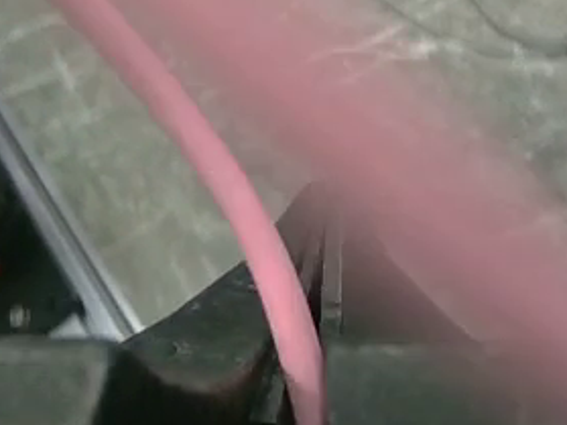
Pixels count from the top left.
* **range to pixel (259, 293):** 9.3cm
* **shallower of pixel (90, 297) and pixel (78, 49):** pixel (90, 297)
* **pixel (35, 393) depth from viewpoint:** 3.5cm
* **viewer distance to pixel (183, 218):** 55.5cm
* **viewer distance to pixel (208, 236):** 54.3cm
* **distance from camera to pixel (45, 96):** 64.2cm
